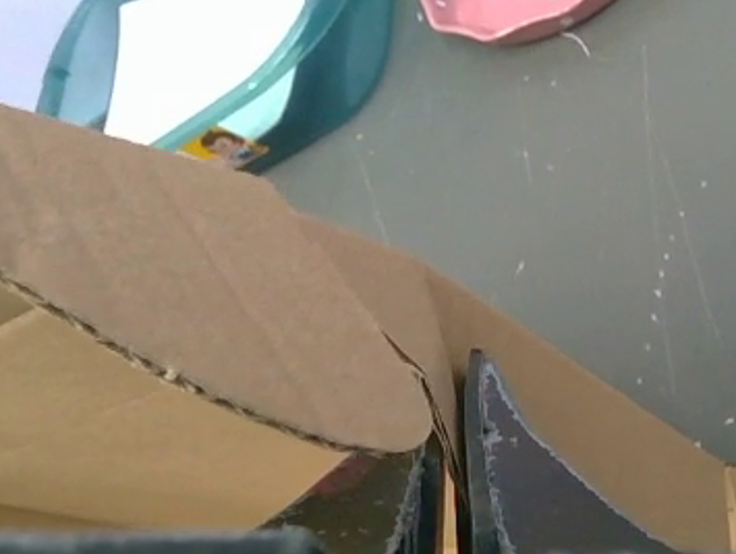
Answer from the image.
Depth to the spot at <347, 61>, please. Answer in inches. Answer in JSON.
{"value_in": 20}
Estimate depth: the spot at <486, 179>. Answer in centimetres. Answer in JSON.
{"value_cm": 44}
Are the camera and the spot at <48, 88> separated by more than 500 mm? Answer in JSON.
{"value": true}
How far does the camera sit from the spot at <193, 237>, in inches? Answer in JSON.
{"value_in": 4}
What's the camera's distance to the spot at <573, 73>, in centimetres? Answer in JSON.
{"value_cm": 42}
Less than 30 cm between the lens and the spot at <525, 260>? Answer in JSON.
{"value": false}
